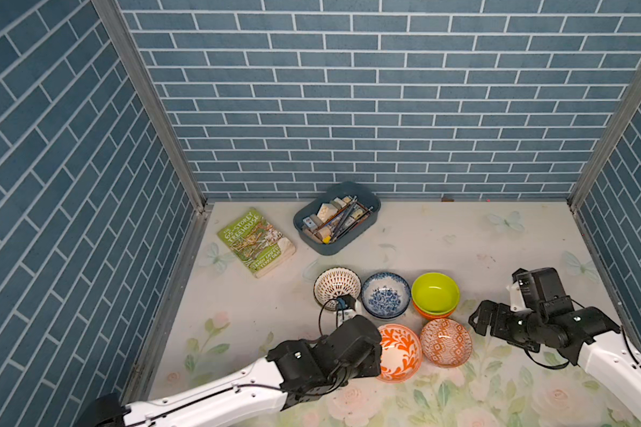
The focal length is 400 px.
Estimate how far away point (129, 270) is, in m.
0.915
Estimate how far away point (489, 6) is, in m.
0.834
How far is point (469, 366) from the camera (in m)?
0.899
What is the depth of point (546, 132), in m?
1.089
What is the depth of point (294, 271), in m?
1.070
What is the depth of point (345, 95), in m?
0.997
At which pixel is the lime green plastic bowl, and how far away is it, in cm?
(435, 294), 98.5 cm
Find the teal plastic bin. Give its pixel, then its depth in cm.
(345, 215), 116.0 cm
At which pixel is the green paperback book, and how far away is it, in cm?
(261, 248), 107.7 cm
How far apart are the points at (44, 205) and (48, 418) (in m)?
0.369
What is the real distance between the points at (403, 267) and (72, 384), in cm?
75.2
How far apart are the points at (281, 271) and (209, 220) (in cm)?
31.4
